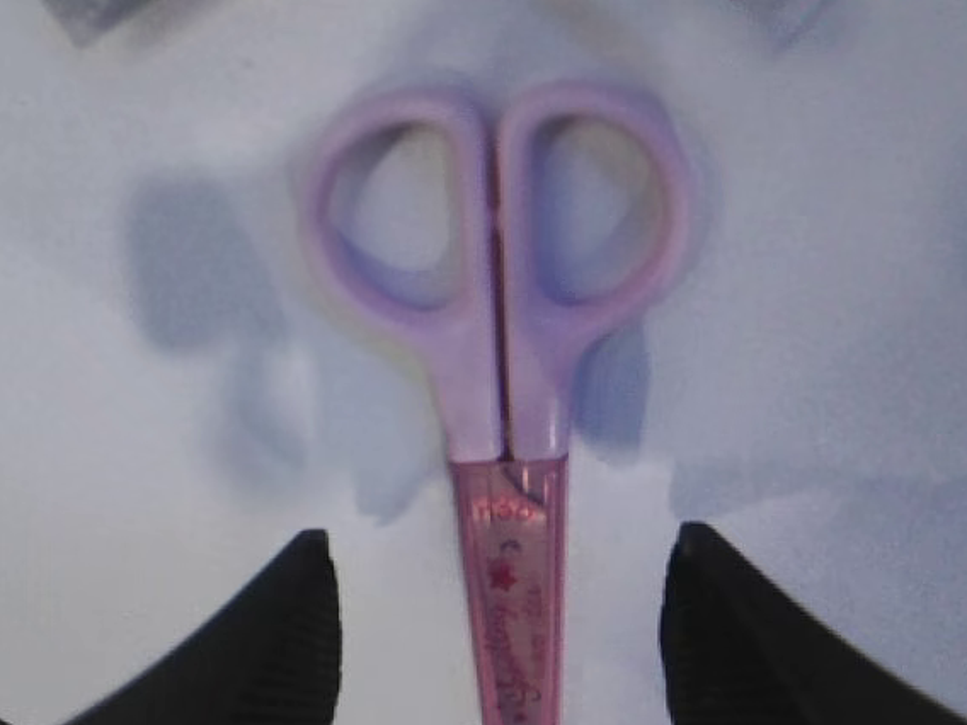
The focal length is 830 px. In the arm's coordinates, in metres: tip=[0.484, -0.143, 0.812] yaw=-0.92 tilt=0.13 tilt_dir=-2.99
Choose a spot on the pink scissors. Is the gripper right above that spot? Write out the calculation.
Pink scissors: pixel (503, 346)
Going straight down, the gripper lands at: (499, 496)
Offset right in the image ≈ 0.000 m
Offset up in the image ≈ 0.023 m
Image right, in the arm's axes = (cos(yaw), sin(yaw)) = (cos(-0.92), sin(-0.92)) = (0.606, -0.796)
Image up, in the arm's axes = (-sin(yaw), cos(yaw)) = (0.796, 0.606)
Move = offset right × image right + offset up × image up = 0.000 × (0.606, -0.796) + 0.023 × (0.796, 0.606) = (0.018, 0.014) m
Goal = tip + move = (0.484, -0.143) + (0.018, 0.014) = (0.502, -0.129) m
Distance to move = √(0.018² + 0.014²) = 0.023 m
Lined up (within 0.02 m)? 0.023 ≥ 0.02, so no
